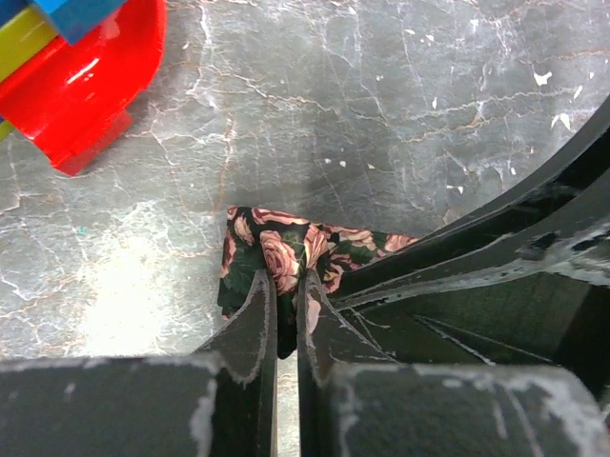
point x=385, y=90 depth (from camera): 0.195 metres
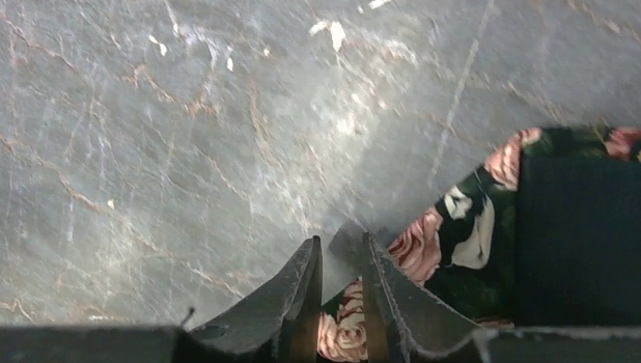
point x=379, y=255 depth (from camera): 0.121 metres
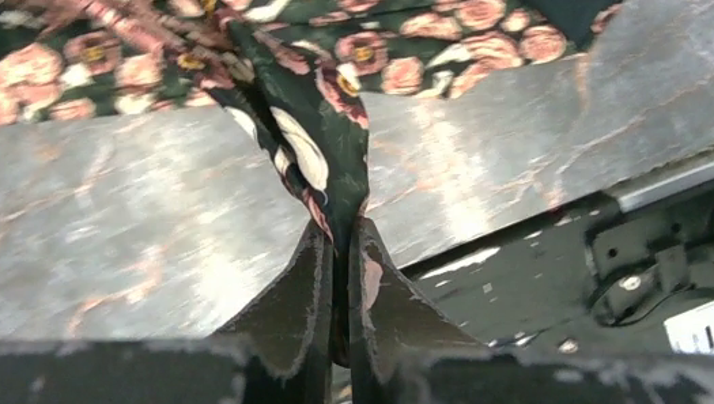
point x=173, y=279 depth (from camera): 0.334 metres
